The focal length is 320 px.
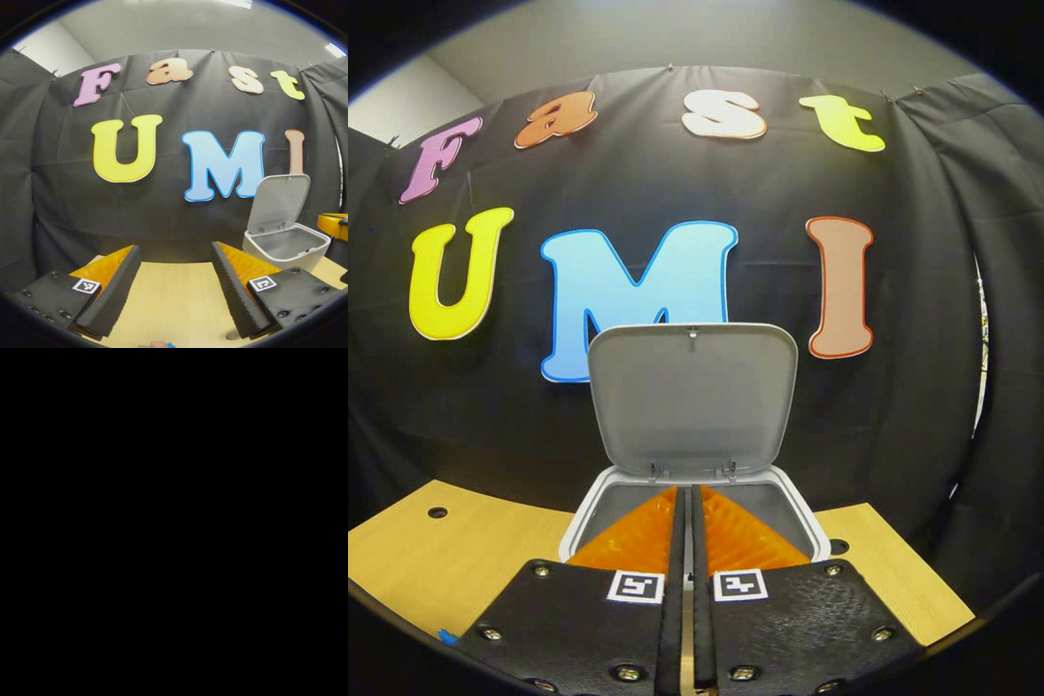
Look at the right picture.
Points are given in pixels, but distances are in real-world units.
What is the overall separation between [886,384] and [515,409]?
28.44 inches

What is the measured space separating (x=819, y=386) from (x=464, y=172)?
965 mm

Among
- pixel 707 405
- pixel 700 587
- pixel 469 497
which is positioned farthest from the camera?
pixel 469 497

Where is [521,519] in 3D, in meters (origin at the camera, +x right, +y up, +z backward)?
(-0.370, -0.413, -0.485)

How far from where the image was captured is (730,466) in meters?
0.31

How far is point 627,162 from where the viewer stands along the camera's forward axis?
48.1 centimetres

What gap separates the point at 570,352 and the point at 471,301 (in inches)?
9.18

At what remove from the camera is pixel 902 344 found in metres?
0.52

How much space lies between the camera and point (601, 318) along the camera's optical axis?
1.559 ft

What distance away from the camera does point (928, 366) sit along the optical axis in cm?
50.7

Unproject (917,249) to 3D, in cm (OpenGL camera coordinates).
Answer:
(46.6, 23.7, -49.5)

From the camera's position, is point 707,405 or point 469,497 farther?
point 469,497

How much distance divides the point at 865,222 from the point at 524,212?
0.66 m

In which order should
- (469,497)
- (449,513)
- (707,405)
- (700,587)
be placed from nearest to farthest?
(700,587)
(707,405)
(449,513)
(469,497)

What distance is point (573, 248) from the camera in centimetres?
47.1

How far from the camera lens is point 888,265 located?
0.51 m

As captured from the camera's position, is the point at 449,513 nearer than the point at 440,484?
Yes

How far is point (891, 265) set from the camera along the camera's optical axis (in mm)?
507

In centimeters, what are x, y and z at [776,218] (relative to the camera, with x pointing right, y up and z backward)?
(14.2, 25.6, -48.7)

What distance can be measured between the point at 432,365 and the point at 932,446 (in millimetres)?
1116

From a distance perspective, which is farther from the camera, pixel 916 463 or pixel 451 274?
pixel 916 463

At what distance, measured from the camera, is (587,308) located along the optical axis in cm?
47.5

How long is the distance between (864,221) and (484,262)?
0.73m
